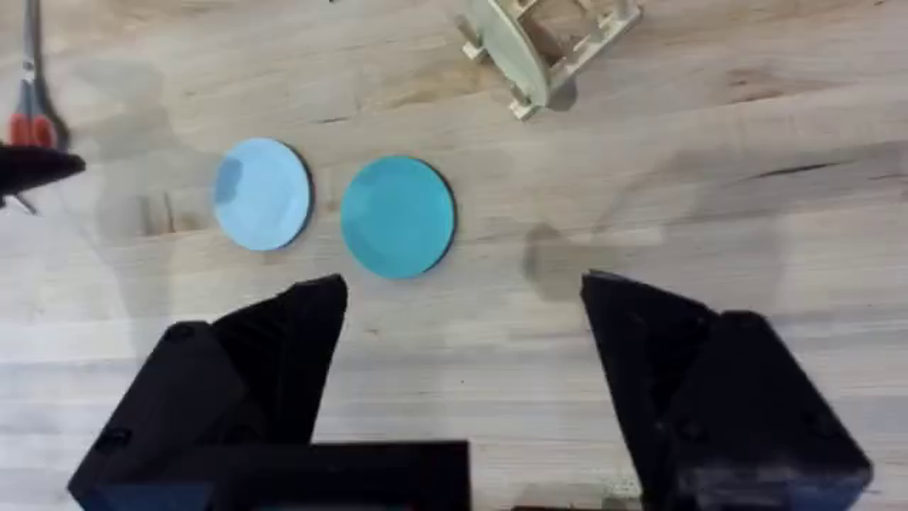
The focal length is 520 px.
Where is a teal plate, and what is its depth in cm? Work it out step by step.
Location: (399, 200)
Edges: (397, 156), (397, 277)
Apparent size = 277 − 156 = 121 px
Actual size ≈ 11.4 cm
Distance = focal length × actual size / apparent size = 520 × 11.4 / 121 = 49.0 cm
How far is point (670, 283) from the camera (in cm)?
43.2
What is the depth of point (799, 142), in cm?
40.0
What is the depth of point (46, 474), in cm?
65.0
